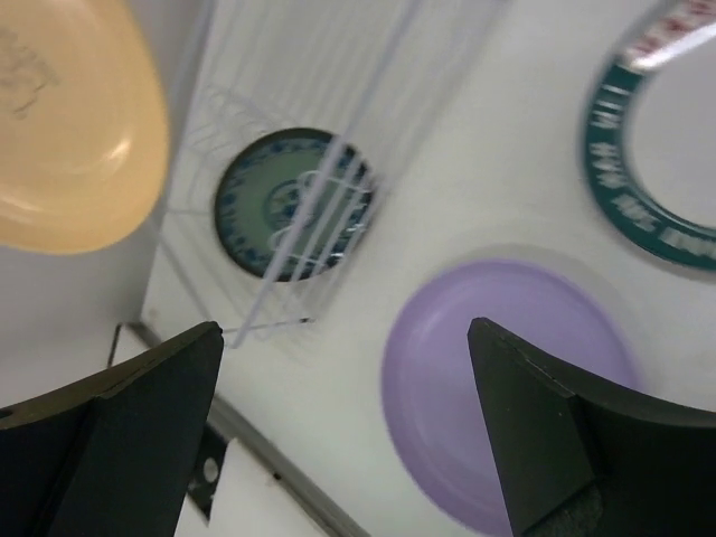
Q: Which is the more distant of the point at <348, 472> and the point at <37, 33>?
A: the point at <348, 472>
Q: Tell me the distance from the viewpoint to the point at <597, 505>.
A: 6.9 centimeters
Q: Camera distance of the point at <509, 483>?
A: 11.2 centimeters
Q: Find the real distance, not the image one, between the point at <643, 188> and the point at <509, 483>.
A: 23.8 centimeters
